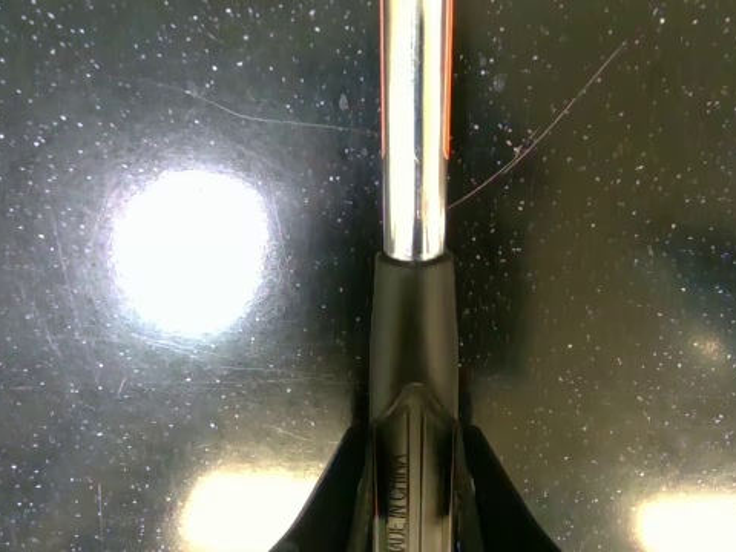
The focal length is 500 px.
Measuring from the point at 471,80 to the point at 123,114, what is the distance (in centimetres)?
5.6

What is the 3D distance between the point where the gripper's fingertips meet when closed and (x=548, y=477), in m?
0.030

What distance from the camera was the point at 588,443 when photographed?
0.321 feet

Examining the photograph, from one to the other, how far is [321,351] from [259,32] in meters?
0.054

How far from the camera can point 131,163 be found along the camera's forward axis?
86 mm

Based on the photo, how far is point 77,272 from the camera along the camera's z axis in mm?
92

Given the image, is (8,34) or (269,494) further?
(269,494)

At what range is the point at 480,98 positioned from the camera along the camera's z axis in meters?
0.080

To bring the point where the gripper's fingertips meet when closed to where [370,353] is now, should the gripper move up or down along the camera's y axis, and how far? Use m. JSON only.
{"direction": "up", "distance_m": 0.017}

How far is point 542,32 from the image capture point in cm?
7.6

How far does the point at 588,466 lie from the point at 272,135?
0.089 meters

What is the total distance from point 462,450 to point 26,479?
0.088 m

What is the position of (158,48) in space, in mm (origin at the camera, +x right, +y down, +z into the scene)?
(-32, -35, 80)

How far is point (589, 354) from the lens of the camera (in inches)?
3.63

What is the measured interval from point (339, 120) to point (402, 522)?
72 mm

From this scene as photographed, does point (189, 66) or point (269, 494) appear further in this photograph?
point (269, 494)

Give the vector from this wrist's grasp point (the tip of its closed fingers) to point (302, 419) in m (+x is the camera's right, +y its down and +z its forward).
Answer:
(-0.021, -0.004, 0.000)

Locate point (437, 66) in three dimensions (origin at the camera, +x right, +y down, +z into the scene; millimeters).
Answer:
(11, -32, 76)

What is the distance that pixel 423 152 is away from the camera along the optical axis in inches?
3.12

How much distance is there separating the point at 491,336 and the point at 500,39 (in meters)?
0.051

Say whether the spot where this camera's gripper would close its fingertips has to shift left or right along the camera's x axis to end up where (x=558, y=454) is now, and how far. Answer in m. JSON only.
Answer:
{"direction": "right", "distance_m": 0.030}

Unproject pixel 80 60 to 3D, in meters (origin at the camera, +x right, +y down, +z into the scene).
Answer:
(-0.044, -0.033, 0.081)

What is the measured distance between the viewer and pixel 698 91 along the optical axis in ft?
0.254

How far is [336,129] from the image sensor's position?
82mm

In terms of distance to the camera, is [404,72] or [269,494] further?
[269,494]
